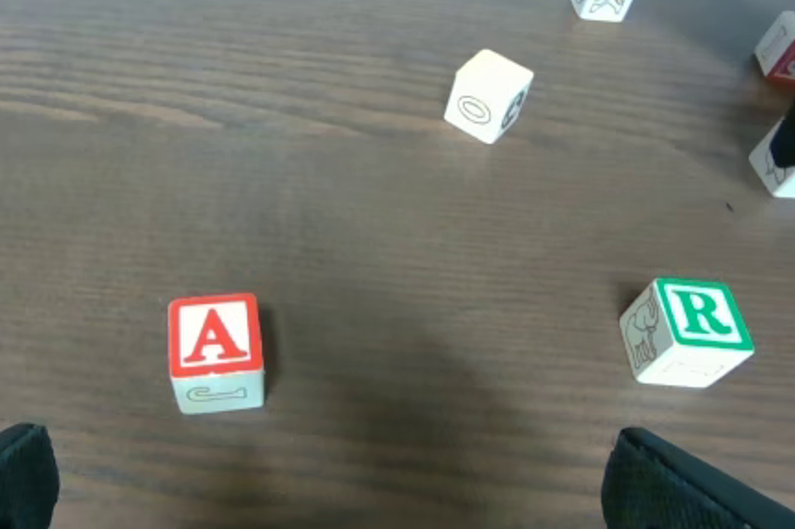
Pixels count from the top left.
A hand reaching in from which edge of the photo is more likely to knock the red-and-white block at (x=786, y=48), right or left?
Answer:
right
If a robot wrongly reported which side of the red-and-white block at (x=786, y=48) the cube at (x=491, y=87) is on, what did it report, left or right?
Answer:
right
If the cube at (x=491, y=87) were pushed farther away from the gripper in the camera view, which side of the gripper would it end up on, left or right?
Answer:
right
